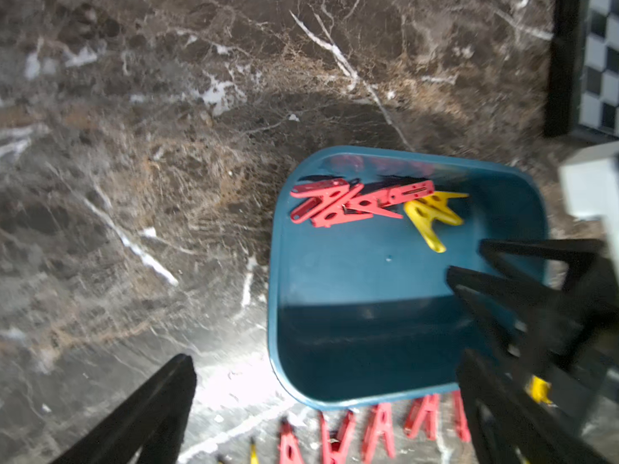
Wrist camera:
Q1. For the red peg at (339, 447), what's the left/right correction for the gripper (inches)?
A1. Around 0.6 inches right.

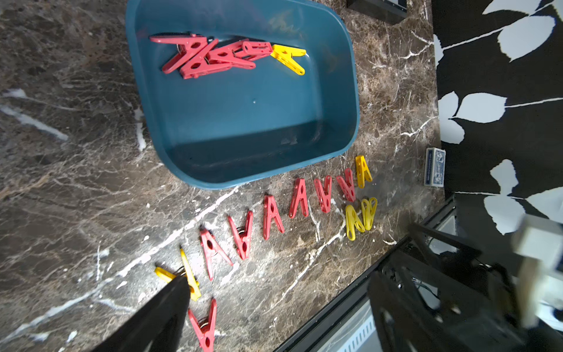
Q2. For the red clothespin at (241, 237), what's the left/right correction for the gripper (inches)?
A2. Around 1.7 inches left.

